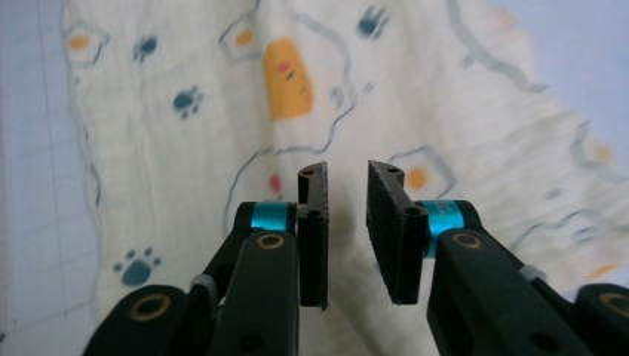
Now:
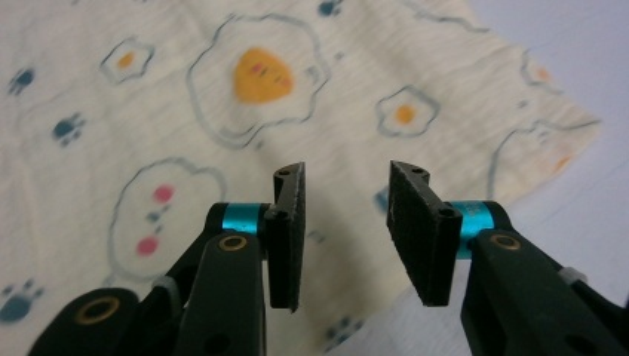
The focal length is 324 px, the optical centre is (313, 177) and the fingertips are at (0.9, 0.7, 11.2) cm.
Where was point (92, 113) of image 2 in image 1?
[210, 88]
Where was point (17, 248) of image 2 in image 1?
[138, 215]
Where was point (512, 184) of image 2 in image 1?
out of view
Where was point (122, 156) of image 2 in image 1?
[239, 136]
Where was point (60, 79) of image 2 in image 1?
[180, 50]
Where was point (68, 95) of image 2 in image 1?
[188, 67]
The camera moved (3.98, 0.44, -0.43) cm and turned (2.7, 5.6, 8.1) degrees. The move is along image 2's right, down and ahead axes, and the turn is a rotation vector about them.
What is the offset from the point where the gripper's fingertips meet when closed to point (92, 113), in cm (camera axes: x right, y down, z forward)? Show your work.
In image 1: (210, 88)
Lens distortion: small
Corrected for the turn = (210, 88) rotated by (-2.7, -5.6, -8.1) degrees = (164, 119)
Shift in x = 164 - 92 = 72 px
Pixels from centre = 164 - 313 = -149 px
Depth = (focal length * move right - pixels from centre * move ahead) / shift = (324 * 3.98 - (-149) * (-0.43)) / 72 = (1289.52 - 64.07) / 72 = 1225.45 / 72 = 17.0 cm
Right of the camera = (x - centre x) * depth / focal length = (92 - 313) * 17.0 / 324 = -11.6 cm
Down from the camera = (y - centre y) * depth / focal length = (113 - 177) * 17.0 / 324 = -3.4 cm
From the fingertips = (right, down, depth) - fingertips = (-11.6, -3.4, 17.0) - (0.9, 0.7, 11.2) = (-12.5, -4.1, 5.8) cm
Between the fingers? no
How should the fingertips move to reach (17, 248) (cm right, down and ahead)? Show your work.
In image 1: (138, 215)
Lens distortion: small
Corrected for the turn = (138, 215) rotated by (-2.7, -5.6, -8.1) degrees = (102, 262)
Shift in x = 102 - 17 = 85 px
Pixels from centre = 102 - 313 = -211 px
Depth = (focal length * move right - pixels from centre * move ahead) / shift = (324 * 3.98 - (-211) * (-0.43)) / 85 = (1289.52 - 90.73) / 85 = 1198.79 / 85 = 14.1 cm
Right of the camera: about -13.1 cm
Down from the camera: about 3.1 cm
From the fingertips = (right, down, depth) - fingertips = (-13.1, 3.1, 14.1) - (0.9, 0.7, 11.2) = (-14.0, 2.4, 2.9) cm
Between the fingers? no
